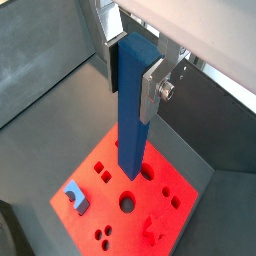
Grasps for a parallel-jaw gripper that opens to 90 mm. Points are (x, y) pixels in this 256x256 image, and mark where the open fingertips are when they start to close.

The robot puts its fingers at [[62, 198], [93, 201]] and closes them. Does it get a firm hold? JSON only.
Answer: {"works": true}

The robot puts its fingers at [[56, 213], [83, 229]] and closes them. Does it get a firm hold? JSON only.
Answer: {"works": false, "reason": "slips"}

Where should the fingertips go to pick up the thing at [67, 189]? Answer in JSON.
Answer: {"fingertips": [[70, 208], [86, 187]]}

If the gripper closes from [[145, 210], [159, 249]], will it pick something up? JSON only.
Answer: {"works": true}

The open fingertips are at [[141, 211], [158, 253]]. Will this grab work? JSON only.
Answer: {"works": true}

